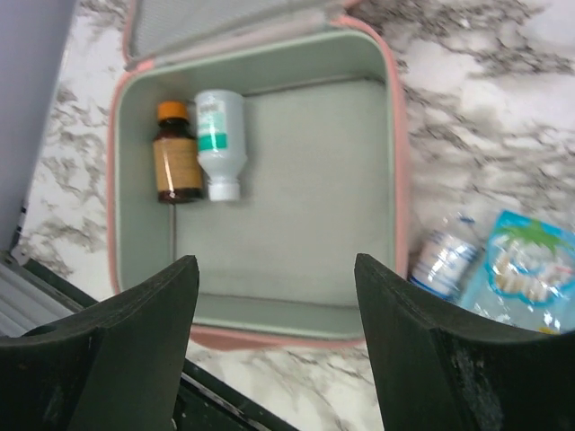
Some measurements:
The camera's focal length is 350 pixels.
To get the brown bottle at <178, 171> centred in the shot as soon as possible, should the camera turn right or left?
left
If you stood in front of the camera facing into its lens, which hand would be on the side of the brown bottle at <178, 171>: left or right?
right
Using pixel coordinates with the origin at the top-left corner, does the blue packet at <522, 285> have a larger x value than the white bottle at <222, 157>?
yes
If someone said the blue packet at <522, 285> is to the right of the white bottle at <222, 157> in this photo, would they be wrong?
no
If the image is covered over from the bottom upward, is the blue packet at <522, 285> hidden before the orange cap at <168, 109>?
yes
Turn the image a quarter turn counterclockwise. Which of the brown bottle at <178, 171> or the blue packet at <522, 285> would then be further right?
the blue packet
